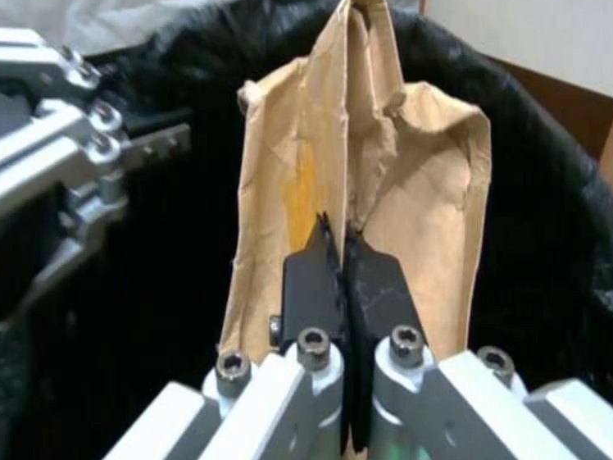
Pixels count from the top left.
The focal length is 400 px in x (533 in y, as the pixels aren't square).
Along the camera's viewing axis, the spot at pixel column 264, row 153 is 15.2 cm out.
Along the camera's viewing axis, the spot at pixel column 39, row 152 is 12.9 cm out.
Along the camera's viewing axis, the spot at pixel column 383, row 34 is 14.7 cm out.
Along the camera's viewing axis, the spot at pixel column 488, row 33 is 71.2 cm out.
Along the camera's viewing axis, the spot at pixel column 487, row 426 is 6.7 cm out.
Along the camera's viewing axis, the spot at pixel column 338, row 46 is 13.4 cm out.
